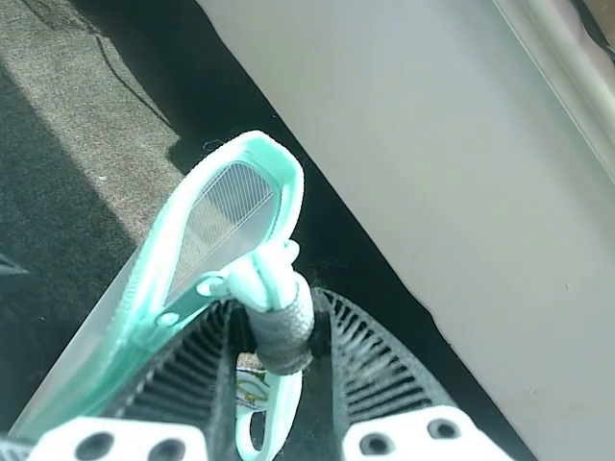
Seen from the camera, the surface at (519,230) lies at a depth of 14 in.
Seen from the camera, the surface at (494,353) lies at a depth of 18 in.
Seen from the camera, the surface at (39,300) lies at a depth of 12 in.
